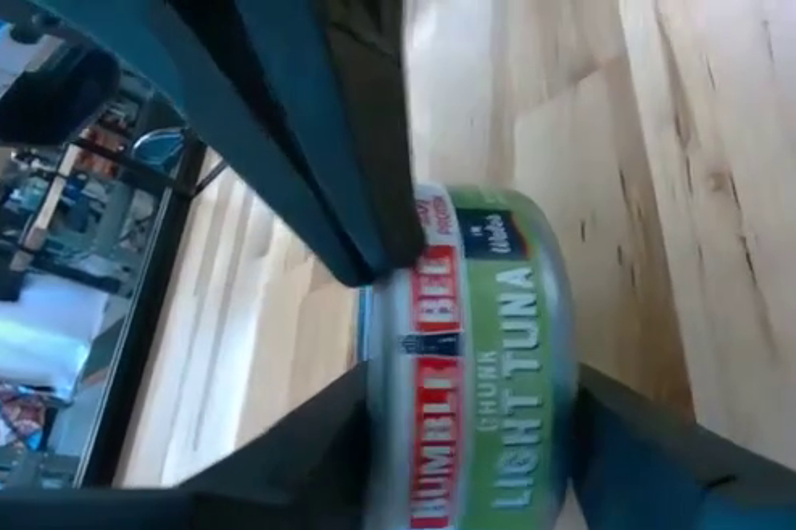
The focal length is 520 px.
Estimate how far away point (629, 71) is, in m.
0.158
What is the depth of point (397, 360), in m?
0.081
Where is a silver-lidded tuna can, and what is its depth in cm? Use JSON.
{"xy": [468, 319], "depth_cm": 8.4}
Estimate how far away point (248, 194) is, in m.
0.376
